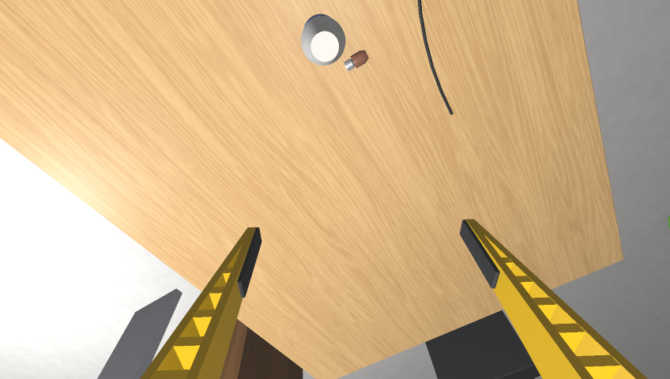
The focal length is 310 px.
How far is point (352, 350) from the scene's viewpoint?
2.939 ft

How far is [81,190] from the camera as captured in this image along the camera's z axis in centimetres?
58.4

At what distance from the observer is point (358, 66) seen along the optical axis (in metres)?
0.488

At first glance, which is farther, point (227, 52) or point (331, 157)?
point (331, 157)

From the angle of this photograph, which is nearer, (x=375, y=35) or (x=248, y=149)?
(x=375, y=35)

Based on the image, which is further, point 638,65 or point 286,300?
point 638,65

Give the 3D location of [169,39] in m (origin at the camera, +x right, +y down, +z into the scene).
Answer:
(-0.247, -0.224, 0.467)

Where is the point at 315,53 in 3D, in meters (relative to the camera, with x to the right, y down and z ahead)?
(-0.021, -0.146, 0.336)

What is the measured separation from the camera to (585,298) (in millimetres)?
2160

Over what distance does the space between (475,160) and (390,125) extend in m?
0.188

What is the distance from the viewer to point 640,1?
48.63 inches

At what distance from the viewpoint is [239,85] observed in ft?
1.663

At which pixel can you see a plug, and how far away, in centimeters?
(356, 60), 48.0 centimeters

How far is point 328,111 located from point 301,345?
0.661m

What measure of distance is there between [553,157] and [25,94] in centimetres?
92.8

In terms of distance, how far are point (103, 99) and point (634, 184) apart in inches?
91.23

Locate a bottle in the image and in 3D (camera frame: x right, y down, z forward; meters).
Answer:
[322, 39], at (-0.013, -0.158, 0.330)

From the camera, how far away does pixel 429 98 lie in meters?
0.538

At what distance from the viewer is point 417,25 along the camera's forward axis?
0.479m
